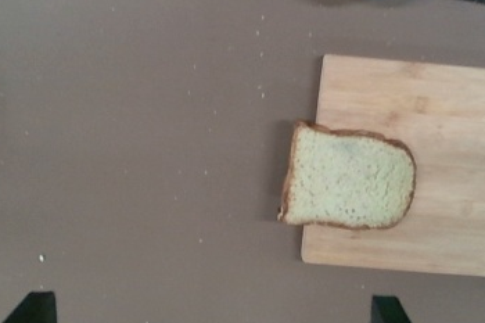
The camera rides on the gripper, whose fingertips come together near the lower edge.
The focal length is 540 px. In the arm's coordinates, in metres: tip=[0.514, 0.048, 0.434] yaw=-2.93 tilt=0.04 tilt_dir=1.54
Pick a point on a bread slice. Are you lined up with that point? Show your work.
Bread slice: pixel (351, 179)
Spot straight below the gripper: (244, 106)
Gap right in the picture ≈ 0.114 m
Gap up in the picture ≈ -0.077 m
Picture right, in the arm's axes = (cos(yaw), sin(yaw)) = (cos(-2.93), sin(-2.93)) = (-0.978, -0.210)
Picture up, in the arm's axes = (-sin(yaw), cos(yaw)) = (0.210, -0.978)
Move = gap right × picture right + gap up × picture up = 0.114 × (-0.978, -0.210) + (-0.077) × (0.210, -0.978) = (-0.128, 0.051) m
New position = tip + move = (0.514, 0.048) + (-0.128, 0.051) = (0.386, 0.099) m
Length of the move = √((-0.128)² + 0.051²) = 0.138 m
Lined up (within 0.02 m)? 0.138 ≥ 0.02, so no
